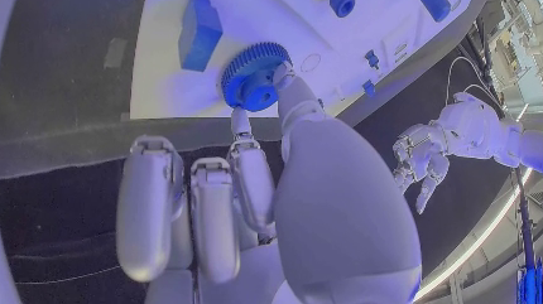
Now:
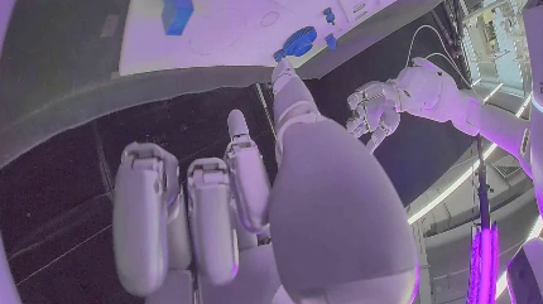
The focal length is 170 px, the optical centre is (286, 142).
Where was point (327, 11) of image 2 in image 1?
[370, 55]
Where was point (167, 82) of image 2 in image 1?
[189, 132]
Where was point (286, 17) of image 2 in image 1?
[328, 60]
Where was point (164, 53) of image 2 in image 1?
[185, 97]
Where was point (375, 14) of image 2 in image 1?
[412, 55]
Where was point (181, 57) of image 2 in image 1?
[205, 104]
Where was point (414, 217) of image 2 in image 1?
[451, 269]
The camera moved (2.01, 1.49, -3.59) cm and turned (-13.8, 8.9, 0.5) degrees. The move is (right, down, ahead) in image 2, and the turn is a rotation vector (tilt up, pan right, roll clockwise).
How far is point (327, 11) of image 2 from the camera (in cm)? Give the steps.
Match in image 1: (370, 55)
Lens distortion: too large to triangulate
Depth by eye ≈ 22.1 cm
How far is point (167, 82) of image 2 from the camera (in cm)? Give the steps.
Match in image 1: (189, 132)
Lens distortion: too large to triangulate
Depth by eye ≈ 18.1 cm
